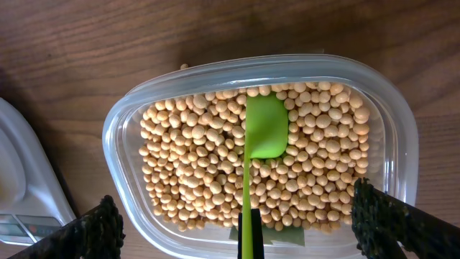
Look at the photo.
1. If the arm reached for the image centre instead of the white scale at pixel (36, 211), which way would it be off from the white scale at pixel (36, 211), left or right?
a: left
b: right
b
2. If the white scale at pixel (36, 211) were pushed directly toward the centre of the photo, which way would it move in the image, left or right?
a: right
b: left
a
